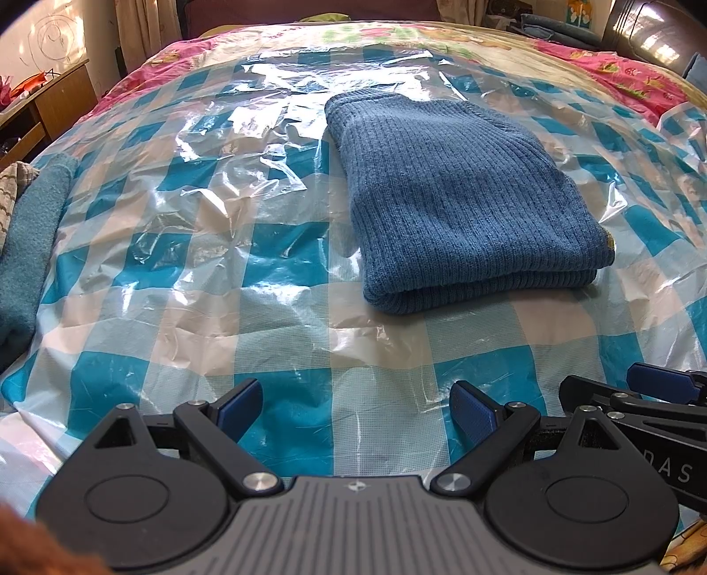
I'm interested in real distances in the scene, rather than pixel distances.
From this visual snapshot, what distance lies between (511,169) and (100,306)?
1.015 feet

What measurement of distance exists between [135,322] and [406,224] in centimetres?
17.7

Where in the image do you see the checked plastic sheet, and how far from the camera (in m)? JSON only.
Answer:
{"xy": [283, 266], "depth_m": 0.213}

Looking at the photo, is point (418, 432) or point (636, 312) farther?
point (636, 312)

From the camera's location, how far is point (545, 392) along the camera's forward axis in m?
0.15

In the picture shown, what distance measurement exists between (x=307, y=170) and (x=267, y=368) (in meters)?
0.18

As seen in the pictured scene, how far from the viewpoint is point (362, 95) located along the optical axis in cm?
28.6

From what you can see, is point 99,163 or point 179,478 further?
point 99,163

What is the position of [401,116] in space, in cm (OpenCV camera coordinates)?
(3.8, -16.0, 24.2)

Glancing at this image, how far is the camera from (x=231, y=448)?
0.07 meters

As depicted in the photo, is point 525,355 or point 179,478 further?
point 525,355

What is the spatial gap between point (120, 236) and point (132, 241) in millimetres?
20

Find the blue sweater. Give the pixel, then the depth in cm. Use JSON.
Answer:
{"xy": [464, 208], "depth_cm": 18.9}

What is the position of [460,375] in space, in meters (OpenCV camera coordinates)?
(0.055, 0.036, 0.166)

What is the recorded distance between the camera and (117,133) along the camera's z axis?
1.123 ft

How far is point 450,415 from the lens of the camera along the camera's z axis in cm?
15.4

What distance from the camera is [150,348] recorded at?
0.552 feet

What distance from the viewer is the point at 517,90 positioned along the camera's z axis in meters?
0.39

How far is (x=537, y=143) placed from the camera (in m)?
0.22
